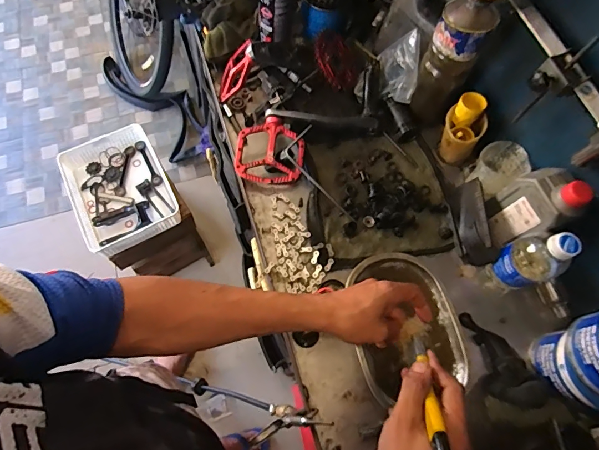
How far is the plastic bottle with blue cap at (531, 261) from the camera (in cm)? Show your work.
Endpoints: (482, 271), (582, 251)
Physical size: about 14.4 cm
Size in pixels = sqrt((582 - 482)^2 + (271 - 251)^2) = 102 px
Focal length: about 400 px
Distance = focal length * physical size / size in pixels = 400 * 14.4 / 102 = 56.5 cm
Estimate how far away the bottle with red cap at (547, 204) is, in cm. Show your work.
Endpoints: (491, 239), (592, 188)
Physical size: about 16.2 cm
Size in pixels = sqrt((592 - 491)^2 + (239 - 188)^2) = 113 px
Distance = focal length * physical size / size in pixels = 400 * 16.2 / 113 = 57.3 cm
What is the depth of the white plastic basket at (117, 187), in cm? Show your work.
Endpoints: (97, 137), (140, 244)
Physical size: about 32.7 cm
Size in pixels = sqrt((140 - 97)^2 + (244 - 137)^2) = 115 px
Distance = focal length * physical size / size in pixels = 400 * 32.7 / 115 = 113.7 cm
